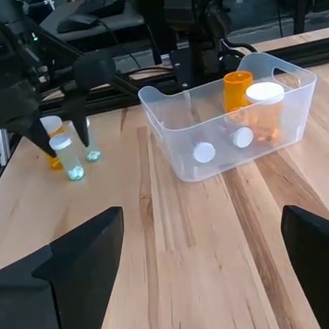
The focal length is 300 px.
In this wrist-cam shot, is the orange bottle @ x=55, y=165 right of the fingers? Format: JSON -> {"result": false}
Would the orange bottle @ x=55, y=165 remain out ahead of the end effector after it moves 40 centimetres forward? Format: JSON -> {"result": false}
